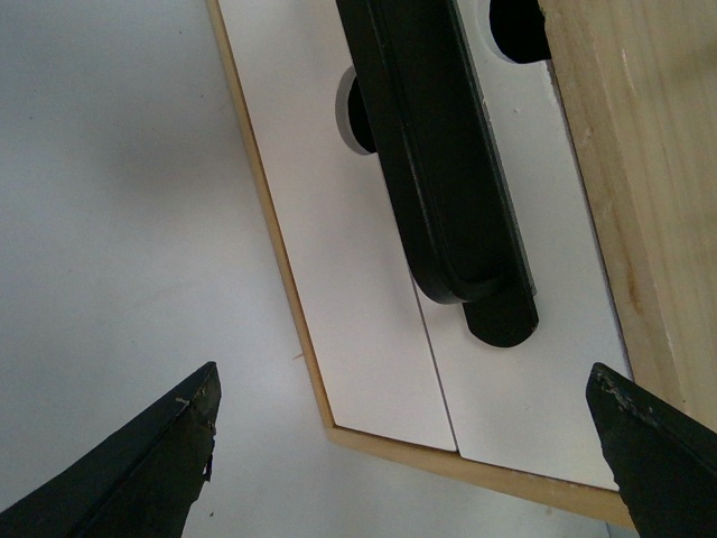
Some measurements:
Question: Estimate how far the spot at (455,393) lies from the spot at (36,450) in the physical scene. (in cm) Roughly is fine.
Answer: 19cm

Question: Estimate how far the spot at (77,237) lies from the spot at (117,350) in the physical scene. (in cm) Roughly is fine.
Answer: 6cm

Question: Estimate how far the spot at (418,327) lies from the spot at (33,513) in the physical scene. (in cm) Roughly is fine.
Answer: 15cm

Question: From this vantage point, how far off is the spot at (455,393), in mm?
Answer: 189mm

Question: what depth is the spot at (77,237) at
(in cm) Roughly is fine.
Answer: 22cm

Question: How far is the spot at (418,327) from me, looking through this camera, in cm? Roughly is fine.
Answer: 20cm

